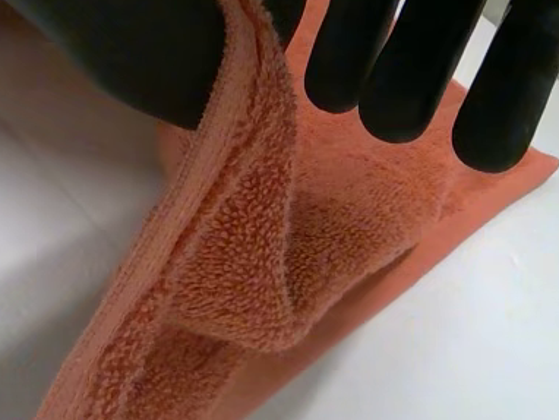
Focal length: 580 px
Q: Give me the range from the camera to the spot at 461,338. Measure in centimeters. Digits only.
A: 25.4
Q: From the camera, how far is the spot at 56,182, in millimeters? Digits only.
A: 202
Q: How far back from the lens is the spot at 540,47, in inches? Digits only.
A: 4.4
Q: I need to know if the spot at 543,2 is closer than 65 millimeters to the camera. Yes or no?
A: no
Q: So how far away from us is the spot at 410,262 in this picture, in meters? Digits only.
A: 0.265
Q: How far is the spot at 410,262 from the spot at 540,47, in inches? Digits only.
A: 6.5
